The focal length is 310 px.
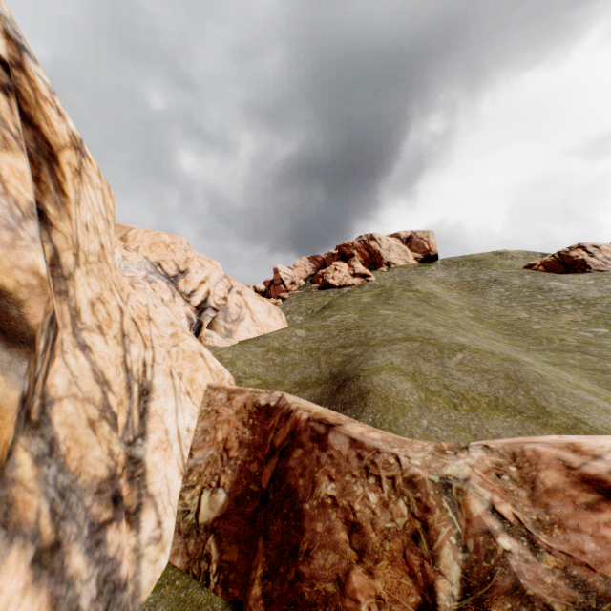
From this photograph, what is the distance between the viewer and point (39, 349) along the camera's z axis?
3.36 metres

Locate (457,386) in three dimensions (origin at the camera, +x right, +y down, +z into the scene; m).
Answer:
(4.89, 2.59, 9.80)

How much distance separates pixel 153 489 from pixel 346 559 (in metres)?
4.60

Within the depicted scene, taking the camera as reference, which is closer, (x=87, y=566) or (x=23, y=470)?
(x=23, y=470)

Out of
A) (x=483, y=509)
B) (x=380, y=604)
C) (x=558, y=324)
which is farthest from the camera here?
(x=558, y=324)

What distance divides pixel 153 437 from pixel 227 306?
1591cm

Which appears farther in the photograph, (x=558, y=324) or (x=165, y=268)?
(x=558, y=324)

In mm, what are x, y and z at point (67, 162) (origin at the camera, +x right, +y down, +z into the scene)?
(-4438, -2659, 5691)

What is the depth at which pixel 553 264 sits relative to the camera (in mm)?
49625

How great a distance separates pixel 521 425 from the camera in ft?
25.7

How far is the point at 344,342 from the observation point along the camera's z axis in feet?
52.5

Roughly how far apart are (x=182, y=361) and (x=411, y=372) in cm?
780

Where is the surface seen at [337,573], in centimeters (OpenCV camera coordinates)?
(47, 394, 449)

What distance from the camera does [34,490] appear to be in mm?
3203

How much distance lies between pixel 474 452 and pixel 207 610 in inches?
211

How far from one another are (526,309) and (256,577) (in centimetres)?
3271

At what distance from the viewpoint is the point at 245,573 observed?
216 inches

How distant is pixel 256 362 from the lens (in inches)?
622

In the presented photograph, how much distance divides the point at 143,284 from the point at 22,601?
10711 millimetres

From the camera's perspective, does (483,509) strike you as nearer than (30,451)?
No

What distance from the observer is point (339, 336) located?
1739 cm

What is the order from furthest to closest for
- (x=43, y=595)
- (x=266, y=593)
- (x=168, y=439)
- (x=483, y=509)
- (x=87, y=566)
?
(x=168, y=439)
(x=266, y=593)
(x=483, y=509)
(x=87, y=566)
(x=43, y=595)

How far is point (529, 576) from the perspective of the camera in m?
3.69
